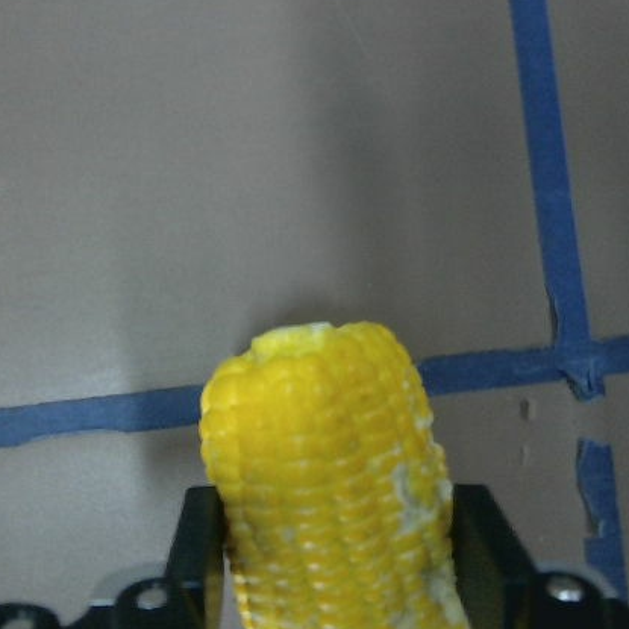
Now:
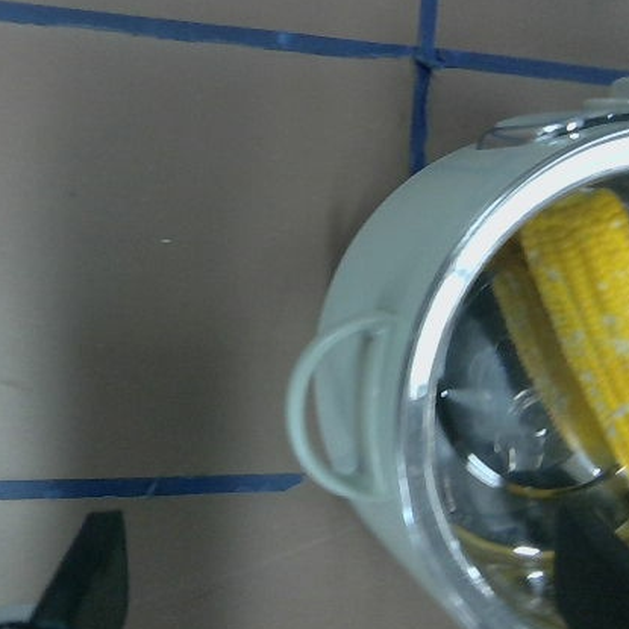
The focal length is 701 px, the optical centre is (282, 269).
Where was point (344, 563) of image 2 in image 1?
out of view
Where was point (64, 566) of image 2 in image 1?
on the gripper
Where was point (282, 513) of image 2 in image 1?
out of view
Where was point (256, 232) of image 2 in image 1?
out of view
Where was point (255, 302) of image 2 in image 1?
out of view
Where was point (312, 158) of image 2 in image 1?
out of view
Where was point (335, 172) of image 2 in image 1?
out of view
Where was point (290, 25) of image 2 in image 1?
out of view
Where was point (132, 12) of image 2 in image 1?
out of view
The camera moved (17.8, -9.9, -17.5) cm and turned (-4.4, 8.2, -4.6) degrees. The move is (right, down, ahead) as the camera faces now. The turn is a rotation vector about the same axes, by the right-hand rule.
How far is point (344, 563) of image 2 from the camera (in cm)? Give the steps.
Match in image 1: out of view, so can't triangulate
Estimated depth ≈ 40.7 cm
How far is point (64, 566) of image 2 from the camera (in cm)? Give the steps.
Match in image 1: it moves with the camera, so can't triangulate
Estimated depth ≈ 12.3 cm
